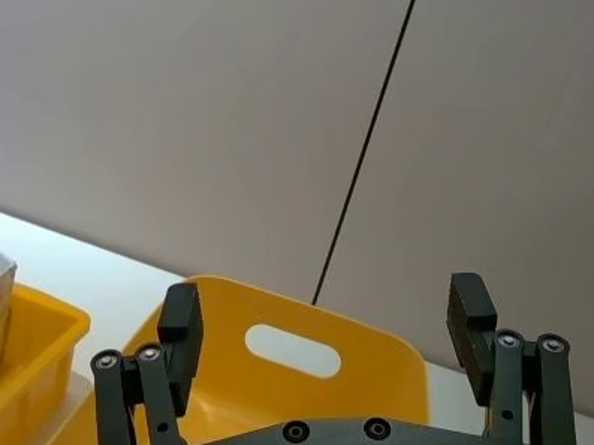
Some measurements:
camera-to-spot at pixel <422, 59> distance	21.7 inches
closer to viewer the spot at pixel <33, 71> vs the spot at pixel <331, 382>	The spot at pixel <331, 382>
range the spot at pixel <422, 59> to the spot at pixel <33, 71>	16.1 inches
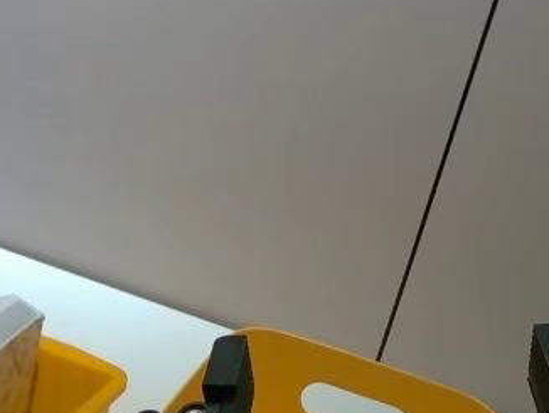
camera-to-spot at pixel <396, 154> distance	23.2 inches
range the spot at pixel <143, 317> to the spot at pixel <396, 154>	11.6 inches
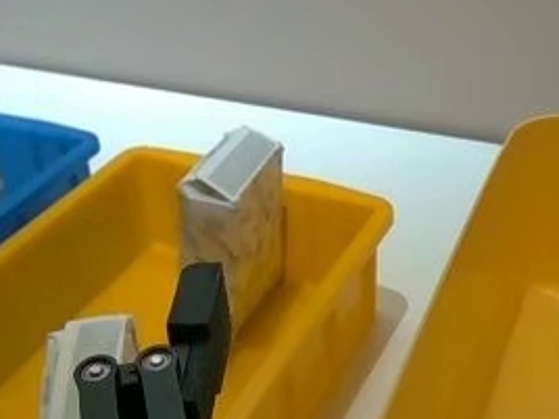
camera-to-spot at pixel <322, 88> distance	27.3 inches
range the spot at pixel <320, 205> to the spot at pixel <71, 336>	7.0 inches
